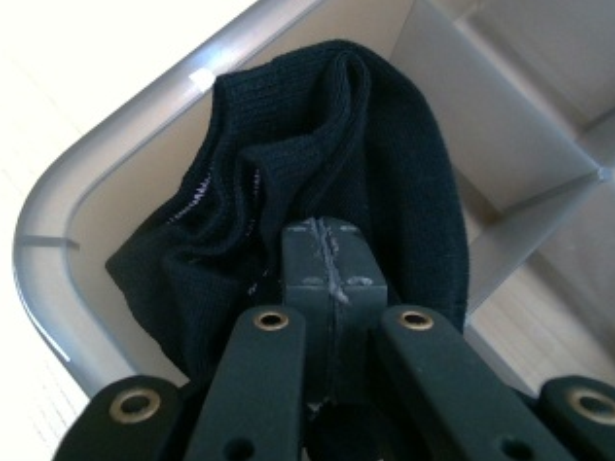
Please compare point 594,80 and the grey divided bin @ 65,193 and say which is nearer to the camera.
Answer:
The grey divided bin @ 65,193
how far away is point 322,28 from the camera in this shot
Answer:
About 0.082 metres
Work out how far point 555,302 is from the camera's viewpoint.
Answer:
About 0.166 metres
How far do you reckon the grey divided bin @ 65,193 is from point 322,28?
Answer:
About 0.058 metres
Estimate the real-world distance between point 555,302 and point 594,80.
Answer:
About 0.086 metres
